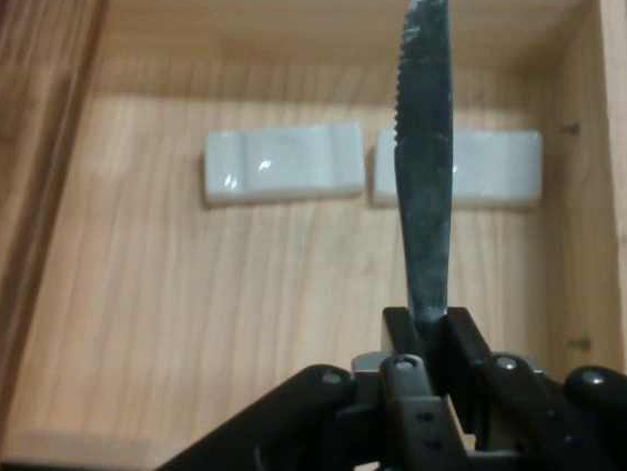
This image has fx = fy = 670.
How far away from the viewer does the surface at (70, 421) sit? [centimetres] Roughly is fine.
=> 41 cm
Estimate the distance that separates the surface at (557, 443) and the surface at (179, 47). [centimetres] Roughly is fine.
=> 42 cm
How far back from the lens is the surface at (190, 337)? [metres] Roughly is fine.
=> 0.42 m
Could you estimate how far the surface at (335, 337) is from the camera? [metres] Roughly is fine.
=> 0.41 m
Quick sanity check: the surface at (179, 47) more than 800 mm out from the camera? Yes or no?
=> No
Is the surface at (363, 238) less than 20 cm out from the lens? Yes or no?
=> No
